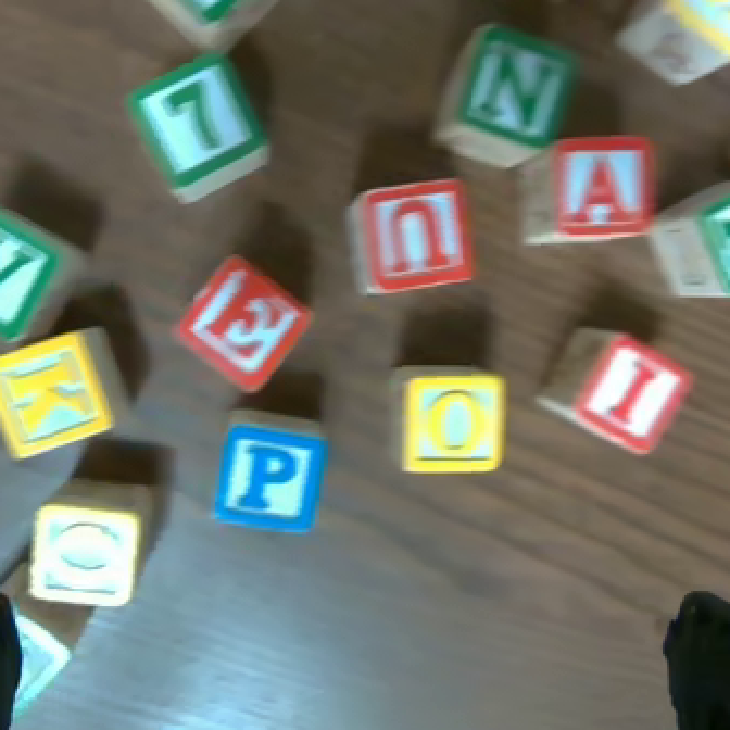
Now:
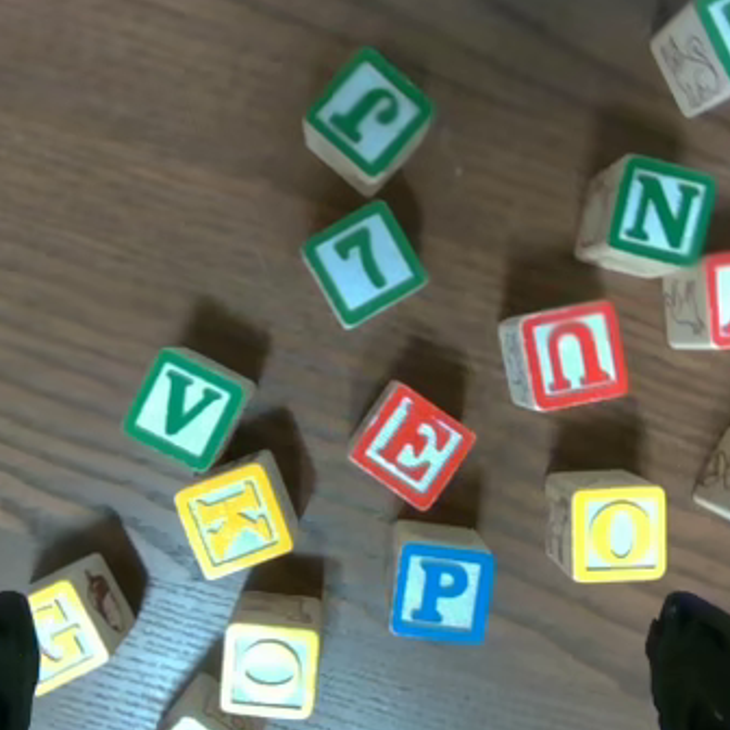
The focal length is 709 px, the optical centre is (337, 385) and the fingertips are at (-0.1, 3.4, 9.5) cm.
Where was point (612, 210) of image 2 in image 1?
[465, 83]
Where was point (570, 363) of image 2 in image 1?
[413, 244]
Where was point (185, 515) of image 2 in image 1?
out of view
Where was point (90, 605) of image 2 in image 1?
out of view
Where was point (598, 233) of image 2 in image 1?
[453, 110]
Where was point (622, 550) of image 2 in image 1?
[456, 441]
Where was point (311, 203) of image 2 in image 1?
[151, 60]
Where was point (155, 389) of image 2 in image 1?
out of view
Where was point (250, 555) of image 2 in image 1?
[65, 432]
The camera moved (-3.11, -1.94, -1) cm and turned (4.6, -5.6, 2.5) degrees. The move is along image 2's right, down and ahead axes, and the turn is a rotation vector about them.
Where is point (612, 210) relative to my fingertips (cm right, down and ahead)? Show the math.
Match in image 1: (465, 83)
Lens distortion: small
Without the rotation = (465, 83) rotated by (-4.6, 5.6, -2.5) degrees = (521, 136)
Shift in x = 521 − 612 = -91 px
Pixels from centre = 521 − 337 = 184 px
Depth = (focal length × move right − pixels from centre × move ahead) ÷ shift = (709 × (-3.11) − 184 × (-1)) ÷ (-91) = (-2204.99 − (-184)) ÷ (-91) = -2020.99 ÷ (-91) = 22.2 cm
Right of the camera = (x − centre x) × depth ÷ focal length = (612 − 337) × 22.2 ÷ 709 = 8.6 cm
Down from the camera = (y − centre y) × depth ÷ focal length = (210 − 385) × 22.2 ÷ 709 = -5.5 cm
Offset = (right, down, depth) − fingertips = (8.6, -5.5, 22.2) − (-0.1, 3.4, 9.5) = (8.7, -8.9, 12.7) cm
Would the fingertips close on that exact spot? no
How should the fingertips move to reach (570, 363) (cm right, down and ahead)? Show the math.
Match in image 1: (413, 244)
Lens distortion: small
Without the rotation = (413, 244) rotated by (-4.6, 5.6, -2.5) degrees = (478, 296)
Shift in x = 478 − 570 = -92 px
Pixels from centre = 478 − 337 = 141 px
Depth = (focal length × move right − pixels from centre × move ahead) ÷ shift = (709 × (-3.11) − 141 × (-1)) ÷ (-92) = (-2204.99 − (-141)) ÷ (-92) = -2063.99 ÷ (-92) = 22.4 cm
Right of the camera = (x − centre x) × depth ÷ focal length = (570 − 337) × 22.4 ÷ 709 = 7.4 cm
Down from the camera = (y − centre y) × depth ÷ focal length = (363 − 385) × 22.4 ÷ 709 = -0.7 cm
Offset = (right, down, depth) − fingertips = (7.4, -0.7, 22.4) − (-0.1, 3.4, 9.5) = (7.5, -4.1, 12.9) cm
Would the fingertips close on that exact spot? no
